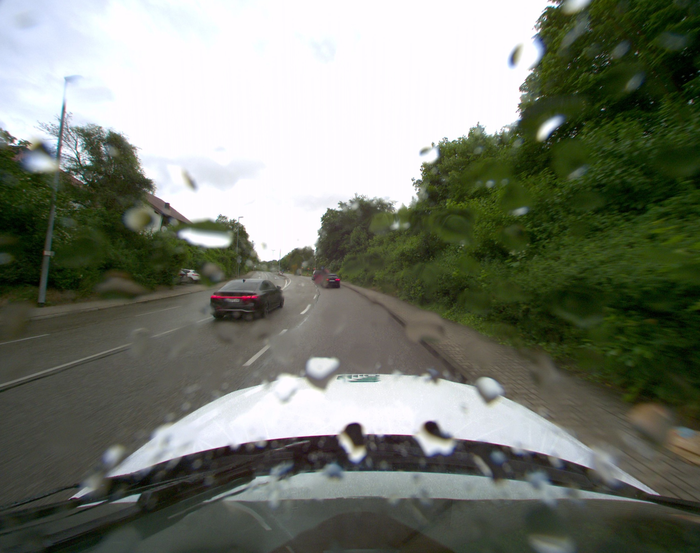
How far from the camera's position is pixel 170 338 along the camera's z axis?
253 inches

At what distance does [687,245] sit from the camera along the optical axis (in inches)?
122

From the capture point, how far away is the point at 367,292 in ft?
66.1

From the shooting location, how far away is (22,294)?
1090 centimetres

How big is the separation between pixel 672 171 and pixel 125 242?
2397 cm

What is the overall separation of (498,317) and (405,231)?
21533 millimetres

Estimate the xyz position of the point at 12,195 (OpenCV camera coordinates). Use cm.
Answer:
(-1344, -309, 1026)

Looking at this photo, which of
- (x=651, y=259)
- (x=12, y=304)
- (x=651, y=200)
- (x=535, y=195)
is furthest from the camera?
(x=12, y=304)

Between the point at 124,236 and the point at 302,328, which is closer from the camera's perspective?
the point at 302,328

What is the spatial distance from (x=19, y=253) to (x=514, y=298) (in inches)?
715

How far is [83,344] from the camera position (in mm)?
5970

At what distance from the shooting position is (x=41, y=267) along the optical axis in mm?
11602

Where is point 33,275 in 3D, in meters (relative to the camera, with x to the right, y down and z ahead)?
(-14.06, 0.00, 11.45)

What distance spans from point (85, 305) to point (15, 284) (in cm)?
231

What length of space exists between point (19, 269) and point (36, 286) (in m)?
0.96

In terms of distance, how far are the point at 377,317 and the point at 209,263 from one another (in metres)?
27.5

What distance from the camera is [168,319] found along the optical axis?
9276 millimetres

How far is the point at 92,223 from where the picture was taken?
1500 centimetres

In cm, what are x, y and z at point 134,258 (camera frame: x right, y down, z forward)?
(-1450, -106, 1719)

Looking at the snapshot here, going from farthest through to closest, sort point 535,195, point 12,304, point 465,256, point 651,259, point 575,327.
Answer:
point 12,304 → point 465,256 → point 535,195 → point 575,327 → point 651,259

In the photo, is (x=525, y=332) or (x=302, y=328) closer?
(x=525, y=332)

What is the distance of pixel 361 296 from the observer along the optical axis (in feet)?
58.3

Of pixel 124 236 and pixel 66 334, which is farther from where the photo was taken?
pixel 124 236
